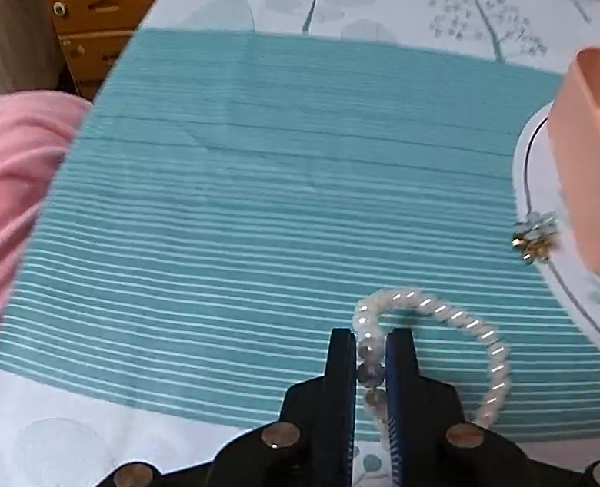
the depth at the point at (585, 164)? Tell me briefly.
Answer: That's 0.188 m.
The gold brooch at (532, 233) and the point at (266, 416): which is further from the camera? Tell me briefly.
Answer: The gold brooch at (532, 233), I'd say.
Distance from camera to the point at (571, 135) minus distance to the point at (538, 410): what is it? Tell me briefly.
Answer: Something like 0.047 m.
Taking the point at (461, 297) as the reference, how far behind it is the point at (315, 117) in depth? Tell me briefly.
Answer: 0.055 m farther.
